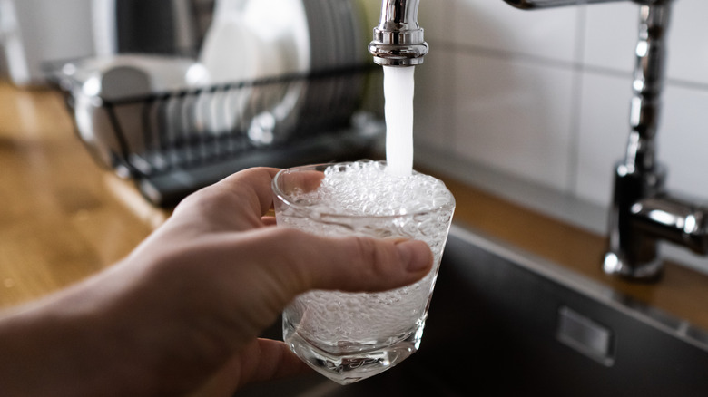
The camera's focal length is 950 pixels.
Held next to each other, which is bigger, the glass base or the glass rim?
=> glass rim
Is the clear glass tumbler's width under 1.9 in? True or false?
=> False.
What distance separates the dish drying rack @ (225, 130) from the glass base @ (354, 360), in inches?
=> 23.3
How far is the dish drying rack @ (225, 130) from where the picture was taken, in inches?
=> 39.6
